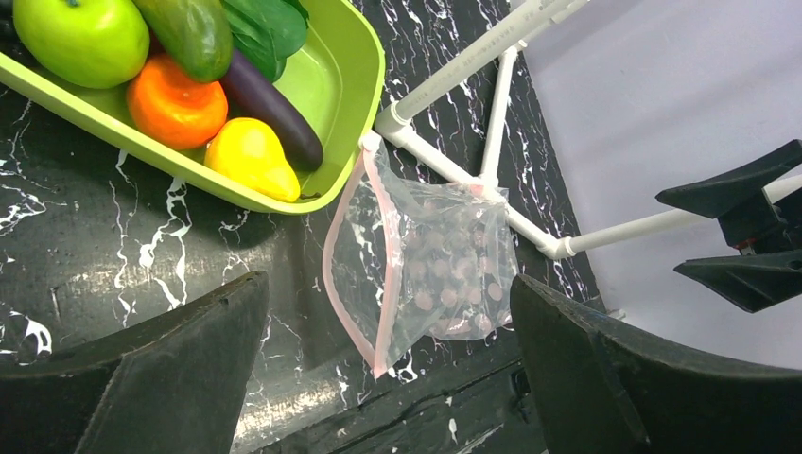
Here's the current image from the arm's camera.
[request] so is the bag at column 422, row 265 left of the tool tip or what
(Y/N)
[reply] N
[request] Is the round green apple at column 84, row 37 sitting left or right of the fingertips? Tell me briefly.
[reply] My answer: left.
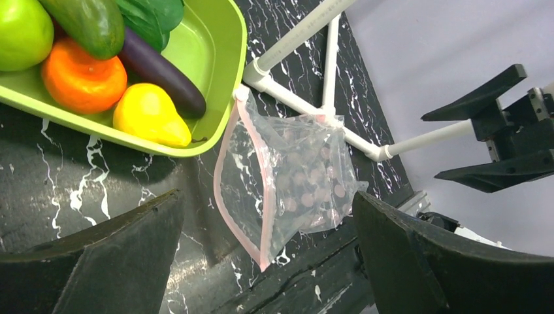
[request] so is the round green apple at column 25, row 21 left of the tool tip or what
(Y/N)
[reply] Y
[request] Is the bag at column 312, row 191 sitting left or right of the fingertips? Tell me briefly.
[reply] My answer: right.
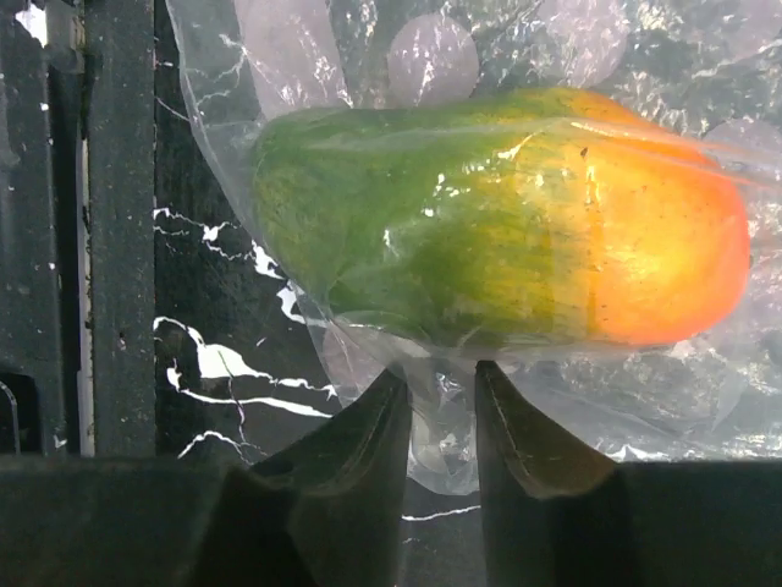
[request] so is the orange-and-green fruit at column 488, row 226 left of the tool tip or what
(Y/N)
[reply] N
